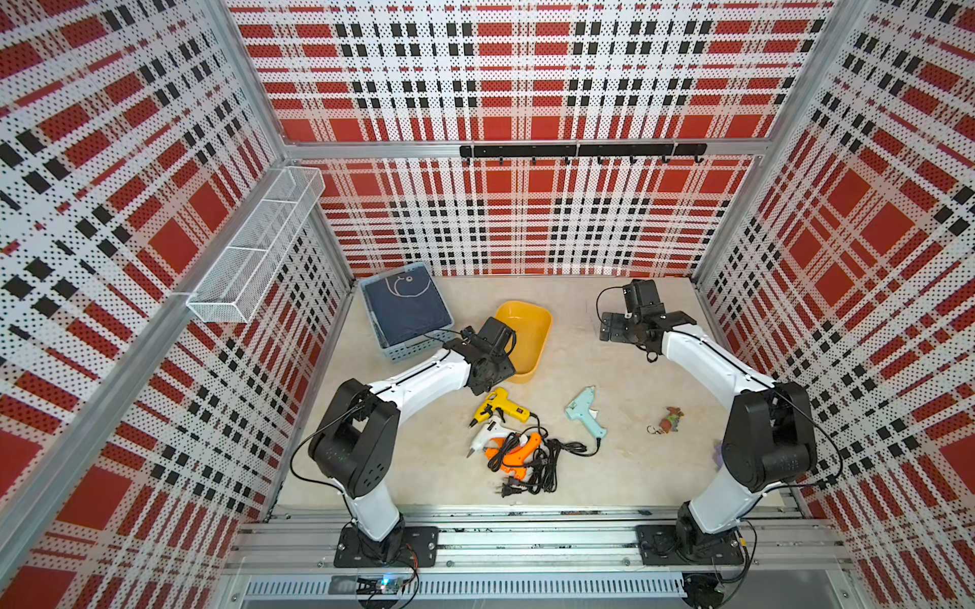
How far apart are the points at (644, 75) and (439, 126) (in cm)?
47.4
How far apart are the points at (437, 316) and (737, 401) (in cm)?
77.3
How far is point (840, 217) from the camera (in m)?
0.752
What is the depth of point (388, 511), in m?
0.627
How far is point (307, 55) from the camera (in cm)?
77.4
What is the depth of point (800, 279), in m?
0.856
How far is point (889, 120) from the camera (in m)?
0.655
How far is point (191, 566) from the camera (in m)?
0.659
